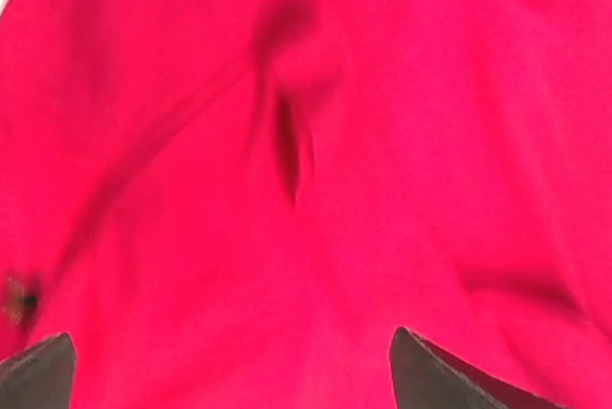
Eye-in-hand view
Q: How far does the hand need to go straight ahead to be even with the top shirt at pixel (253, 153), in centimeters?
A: around 13.4 cm
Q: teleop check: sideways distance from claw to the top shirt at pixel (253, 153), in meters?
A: 0.011 m to the right
